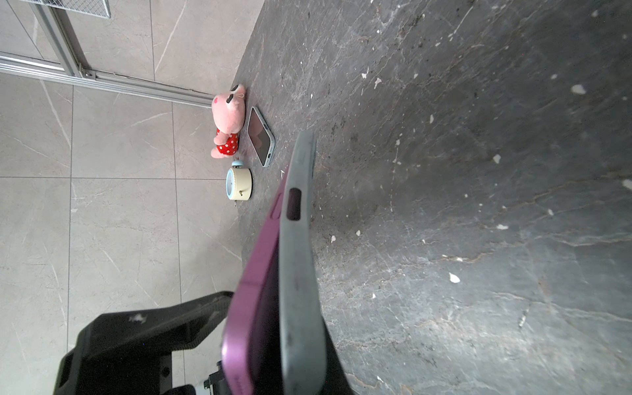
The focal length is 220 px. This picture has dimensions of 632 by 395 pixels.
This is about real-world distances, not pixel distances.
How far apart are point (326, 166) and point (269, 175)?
0.210 m

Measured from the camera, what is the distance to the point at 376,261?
261 millimetres

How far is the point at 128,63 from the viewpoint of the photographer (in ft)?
2.145

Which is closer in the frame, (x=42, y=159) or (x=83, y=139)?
(x=42, y=159)

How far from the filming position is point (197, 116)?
82.0 cm

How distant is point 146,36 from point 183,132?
273 millimetres

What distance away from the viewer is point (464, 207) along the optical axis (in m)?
0.182

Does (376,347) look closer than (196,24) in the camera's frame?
Yes

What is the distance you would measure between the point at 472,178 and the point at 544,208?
4.4 centimetres

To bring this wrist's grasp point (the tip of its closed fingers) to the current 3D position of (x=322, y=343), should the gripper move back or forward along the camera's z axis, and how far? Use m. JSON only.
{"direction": "back", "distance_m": 0.041}

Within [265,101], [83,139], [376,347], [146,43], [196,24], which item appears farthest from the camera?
[83,139]

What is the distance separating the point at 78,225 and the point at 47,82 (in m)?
0.393

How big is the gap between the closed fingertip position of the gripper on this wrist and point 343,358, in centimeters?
28.2

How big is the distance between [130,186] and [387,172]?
757mm

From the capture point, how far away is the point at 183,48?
2.057 ft

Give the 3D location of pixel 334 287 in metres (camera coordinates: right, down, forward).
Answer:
(0.047, 0.125, 0.328)

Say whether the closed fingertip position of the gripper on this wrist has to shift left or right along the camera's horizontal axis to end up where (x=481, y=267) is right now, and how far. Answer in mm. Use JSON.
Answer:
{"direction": "right", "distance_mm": 142}

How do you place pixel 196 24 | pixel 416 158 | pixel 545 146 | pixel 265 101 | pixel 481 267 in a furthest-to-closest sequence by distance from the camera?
1. pixel 196 24
2. pixel 265 101
3. pixel 416 158
4. pixel 481 267
5. pixel 545 146

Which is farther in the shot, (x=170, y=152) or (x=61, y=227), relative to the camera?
(x=170, y=152)

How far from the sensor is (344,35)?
29.3cm

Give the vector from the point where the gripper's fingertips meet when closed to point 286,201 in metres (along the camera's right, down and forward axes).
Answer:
(-0.005, -0.049, -0.008)

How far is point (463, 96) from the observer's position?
0.180 meters

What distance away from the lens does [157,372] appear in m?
0.151

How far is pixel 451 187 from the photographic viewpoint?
190 mm

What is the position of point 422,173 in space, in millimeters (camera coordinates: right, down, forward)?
(114, -22, 211)

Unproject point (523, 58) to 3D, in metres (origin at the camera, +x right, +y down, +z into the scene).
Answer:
(0.150, -0.089, 0.150)

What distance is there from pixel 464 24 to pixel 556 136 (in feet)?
0.348
